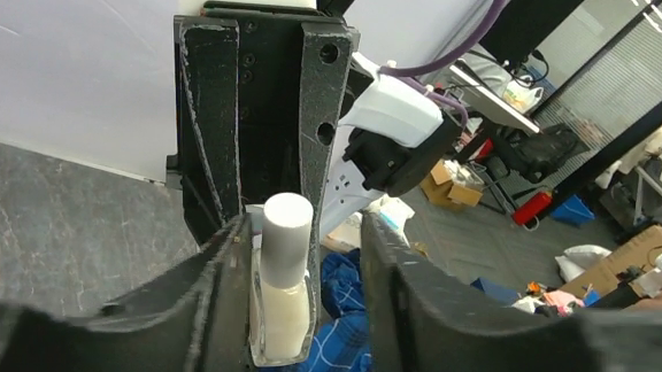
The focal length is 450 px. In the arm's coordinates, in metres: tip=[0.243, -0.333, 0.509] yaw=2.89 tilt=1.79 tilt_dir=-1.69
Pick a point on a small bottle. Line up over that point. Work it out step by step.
Small bottle: at (283, 304)
Going straight down, the gripper lands at: (306, 218)
Offset right in the image: about 0.007 m (measured in the arm's xy plane; from this camera angle, the point appears left of the landing spot)
Offset up in the image: about -0.014 m
Image right, in the arm's axes = (cos(yaw), sin(yaw)) = (cos(2.89), sin(2.89)) = (-0.969, 0.249)
Image up, in the arm's axes = (-sin(yaw), cos(yaw)) = (-0.249, -0.969)
Move = offset right * image right + offset up * image up = 0.007 * (-0.969, 0.249) + (-0.014) * (-0.249, -0.969) = (-0.003, 0.015) m
Goal = tip + move = (0.243, -0.333) + (-0.003, 0.015) = (0.240, -0.318) m
Length of the move = sqrt((-0.003)^2 + 0.015^2) = 0.015 m
Lined up before the move (within 0.02 m)? 0.015 < 0.02, so yes
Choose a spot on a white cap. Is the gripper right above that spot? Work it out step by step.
White cap: at (287, 211)
Going straight down, the gripper lands at: (306, 218)
Offset right in the image: about -0.009 m
Offset up in the image: about -0.006 m
Image right, in the arm's axes = (cos(yaw), sin(yaw)) = (cos(2.89), sin(2.89)) = (-0.969, 0.249)
Image up, in the arm's axes = (-sin(yaw), cos(yaw)) = (-0.249, -0.969)
Move = offset right * image right + offset up * image up = -0.009 * (-0.969, 0.249) + (-0.006) * (-0.249, -0.969) = (0.010, 0.004) m
Goal = tip + move = (0.243, -0.333) + (0.010, 0.004) = (0.253, -0.329) m
Length of the move = sqrt(0.010^2 + 0.004^2) = 0.011 m
Lined up (within 0.02 m)? 0.011 < 0.02, so yes
